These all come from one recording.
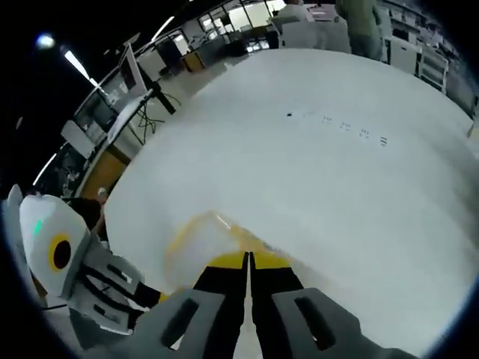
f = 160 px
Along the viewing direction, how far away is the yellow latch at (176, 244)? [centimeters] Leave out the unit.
25.5
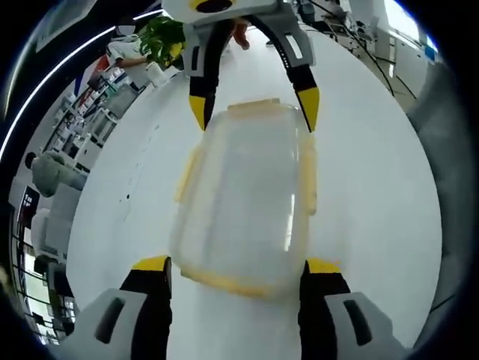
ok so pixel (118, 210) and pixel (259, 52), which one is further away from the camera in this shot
pixel (259, 52)
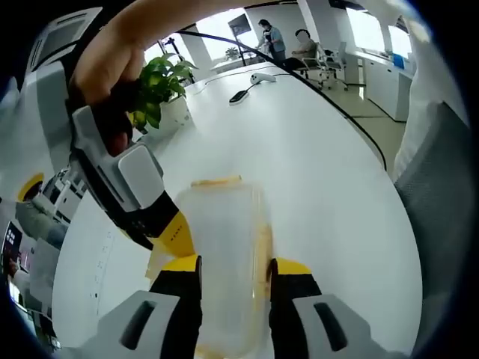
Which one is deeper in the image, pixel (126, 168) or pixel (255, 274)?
pixel (255, 274)
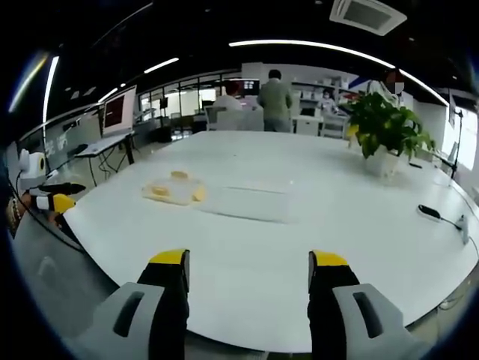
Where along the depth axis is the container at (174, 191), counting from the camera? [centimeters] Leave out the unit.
39.9
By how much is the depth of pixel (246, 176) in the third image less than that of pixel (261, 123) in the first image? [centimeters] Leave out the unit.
6.6
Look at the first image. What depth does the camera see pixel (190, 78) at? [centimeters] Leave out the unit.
359.9
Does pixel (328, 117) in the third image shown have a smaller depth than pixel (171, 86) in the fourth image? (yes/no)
Yes.
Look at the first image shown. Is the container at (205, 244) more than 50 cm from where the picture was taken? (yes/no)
No.
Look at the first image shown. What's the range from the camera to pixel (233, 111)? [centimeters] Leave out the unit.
40.6
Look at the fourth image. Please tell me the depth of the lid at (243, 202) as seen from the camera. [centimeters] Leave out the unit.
35.9
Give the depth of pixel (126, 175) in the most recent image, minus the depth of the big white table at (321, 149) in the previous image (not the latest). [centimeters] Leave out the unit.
26.5
